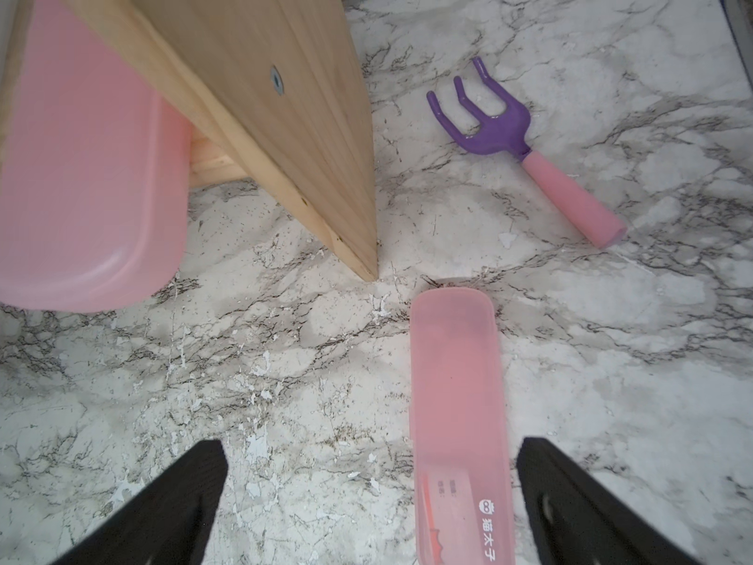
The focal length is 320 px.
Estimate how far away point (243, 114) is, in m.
0.11
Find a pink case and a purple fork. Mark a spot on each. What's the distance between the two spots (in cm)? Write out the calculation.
Pink case: pixel (88, 230), depth: about 10.5 cm
Purple fork: pixel (502, 130), depth: about 31.5 cm
Difference across the image: about 26.2 cm
Depth difference = 31.5 - 10.5 = 21.0 cm
Total distance = sqrt(difference across the image^2 + depth difference^2) = sqrt(26.2^2 + 21.0^2) = 33.6 cm
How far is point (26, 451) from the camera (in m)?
0.38
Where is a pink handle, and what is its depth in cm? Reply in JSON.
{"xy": [578, 205], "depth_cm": 27.4}
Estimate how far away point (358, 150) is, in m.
0.28
